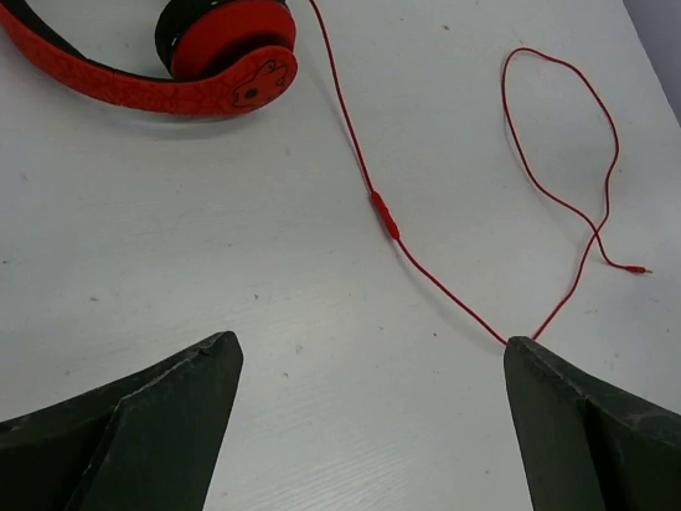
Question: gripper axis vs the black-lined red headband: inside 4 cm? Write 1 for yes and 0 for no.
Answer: 0

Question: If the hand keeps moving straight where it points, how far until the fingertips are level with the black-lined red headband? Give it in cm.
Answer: 21.8 cm or so.

